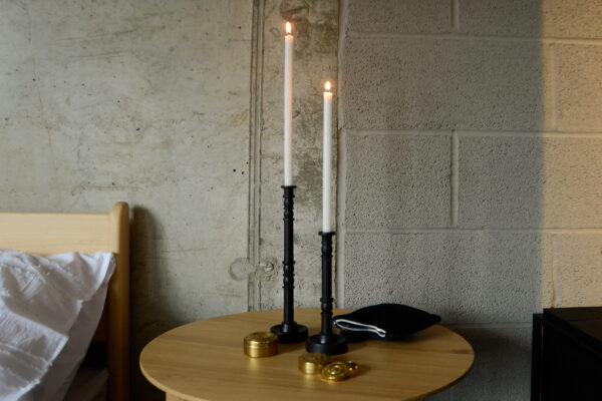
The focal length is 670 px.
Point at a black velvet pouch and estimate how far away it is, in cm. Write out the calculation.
Location: (384, 322)
Opposite edges: (335, 324), (440, 319)
Apparent span = sqrt((440 - 335)**2 + (324 - 319)**2) = 105 px
Actual span ~ 19.0 cm
Distance = focal length * actual span / apparent span = 670 * 19.0 / 105 = 121.2 cm
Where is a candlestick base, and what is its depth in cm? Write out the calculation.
Location: (327, 344)
Opposite edges: (306, 344), (346, 345)
Apparent span = sqrt((346 - 306)**2 + (345 - 344)**2) = 40 px
Actual span ~ 6.7 cm
Distance = focal length * actual span / apparent span = 670 * 6.7 / 40 = 112.2 cm
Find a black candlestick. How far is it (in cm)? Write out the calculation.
Location: (288, 282)
Opposite edges: (288, 185), (290, 342)
Apparent span = sqrt((290 - 288)**2 + (342 - 185)**2) = 157 px
Actual span ~ 27.7 cm
Distance = focal length * actual span / apparent span = 670 * 27.7 / 157 = 118.2 cm
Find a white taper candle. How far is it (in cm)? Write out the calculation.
Location: (288, 106)
Opposite edges: (288, 22), (288, 184)
Apparent span = 184 - 22 = 162 px
Actual span ~ 27.9 cm
Distance = focal length * actual span / apparent span = 670 * 27.9 / 162 = 115.4 cm
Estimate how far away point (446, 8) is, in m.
1.46
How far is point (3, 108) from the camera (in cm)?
147.5
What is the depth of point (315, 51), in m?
1.47
